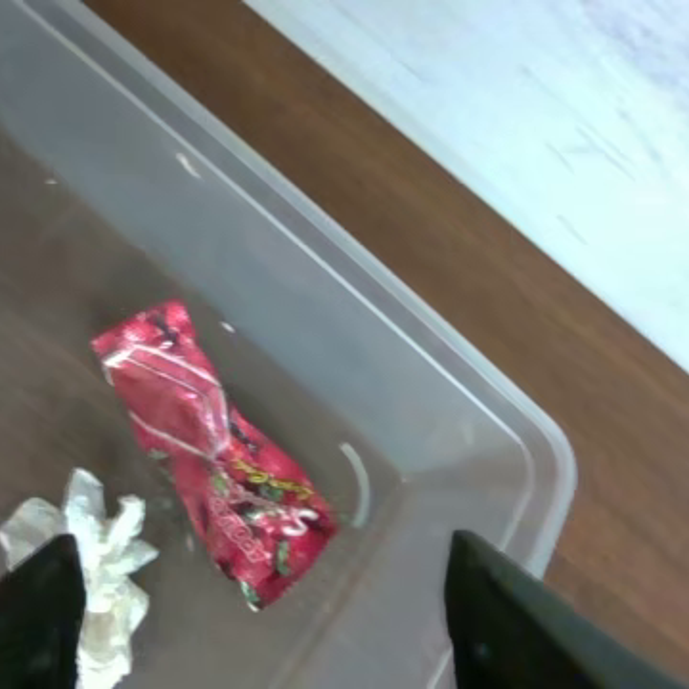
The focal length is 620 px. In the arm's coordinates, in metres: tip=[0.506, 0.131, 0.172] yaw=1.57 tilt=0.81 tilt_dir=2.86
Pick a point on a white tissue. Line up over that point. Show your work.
White tissue: at (111, 554)
Where the gripper would land: (148, 554)
Error right in the picture ≈ -0.015 m
Error up in the picture ≈ 0.000 m
Picture right, in the arm's axes = (cos(yaw), sin(yaw)) = (cos(1.57), sin(1.57)) = (0.001, 1.000)
Picture up, in the arm's axes = (-sin(yaw), cos(yaw)) = (-1.000, 0.001)
Move = error right × picture right + error up × picture up = -0.015 × (0.001, 1.000) + 0.000 × (-1.000, 0.001) = (0.000, -0.015) m
Target = tip + move = (0.506, 0.131) + (0.000, -0.015) = (0.506, 0.116) m
Distance to move = √(0.000² + (-0.015)²) = 0.015 m
Lined up before moving (within 0.02 m)? 0.015 < 0.02, so yes
